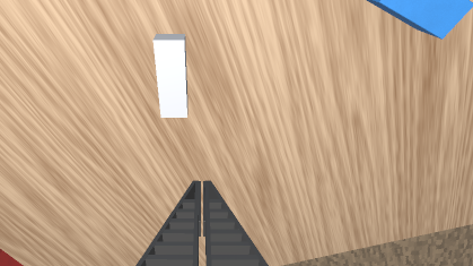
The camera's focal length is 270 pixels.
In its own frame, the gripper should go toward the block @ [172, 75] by 2.3 cm left and 1.6 cm up.
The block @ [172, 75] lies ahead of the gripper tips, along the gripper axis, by 10.1 cm.
